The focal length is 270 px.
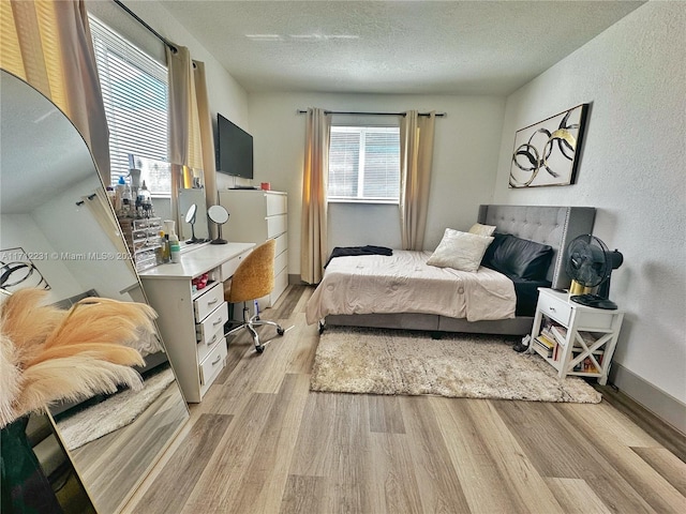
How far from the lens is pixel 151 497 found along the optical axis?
111 cm

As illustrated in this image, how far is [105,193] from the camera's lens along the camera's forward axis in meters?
1.29

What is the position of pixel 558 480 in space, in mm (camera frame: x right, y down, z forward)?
(956, 989, 1209)

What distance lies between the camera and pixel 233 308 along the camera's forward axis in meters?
2.59

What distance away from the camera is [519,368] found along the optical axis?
2.00 m

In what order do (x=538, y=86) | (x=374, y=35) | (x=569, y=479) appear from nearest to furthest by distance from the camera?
(x=569, y=479), (x=374, y=35), (x=538, y=86)

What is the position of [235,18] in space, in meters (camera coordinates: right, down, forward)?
(-0.82, -1.81, 2.07)

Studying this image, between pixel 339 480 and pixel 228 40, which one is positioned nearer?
pixel 339 480

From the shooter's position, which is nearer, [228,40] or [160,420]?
[160,420]

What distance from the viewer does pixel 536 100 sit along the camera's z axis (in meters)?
2.92

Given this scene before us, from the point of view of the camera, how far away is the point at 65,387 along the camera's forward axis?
87 cm

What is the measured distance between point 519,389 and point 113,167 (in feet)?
9.22

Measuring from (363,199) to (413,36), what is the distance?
1.89 m

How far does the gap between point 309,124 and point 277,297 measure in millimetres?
2244

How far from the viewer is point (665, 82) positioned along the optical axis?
5.43 feet

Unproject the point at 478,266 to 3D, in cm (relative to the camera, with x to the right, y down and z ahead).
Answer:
(133, 9, 267)

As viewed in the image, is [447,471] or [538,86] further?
[538,86]

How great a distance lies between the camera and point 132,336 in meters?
1.16

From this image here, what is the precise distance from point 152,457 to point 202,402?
397 millimetres

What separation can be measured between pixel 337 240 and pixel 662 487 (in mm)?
3338

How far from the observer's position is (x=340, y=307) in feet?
7.86

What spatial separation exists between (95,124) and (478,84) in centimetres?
354

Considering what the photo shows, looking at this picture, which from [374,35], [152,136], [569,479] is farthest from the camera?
[374,35]
